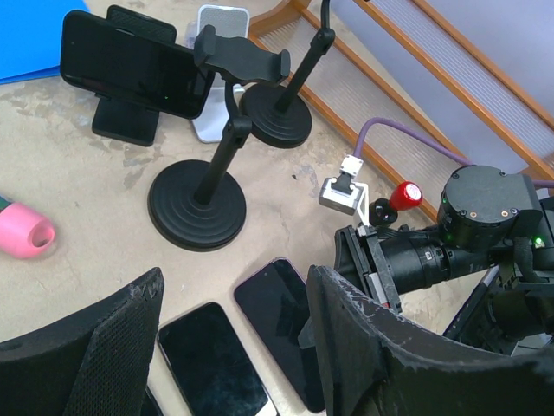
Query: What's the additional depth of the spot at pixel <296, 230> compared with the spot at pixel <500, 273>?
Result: 107 millimetres
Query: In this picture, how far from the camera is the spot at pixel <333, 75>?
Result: 655 millimetres
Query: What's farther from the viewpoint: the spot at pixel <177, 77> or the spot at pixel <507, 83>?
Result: the spot at pixel <507, 83>
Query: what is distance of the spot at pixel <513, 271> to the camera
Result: 340 millimetres
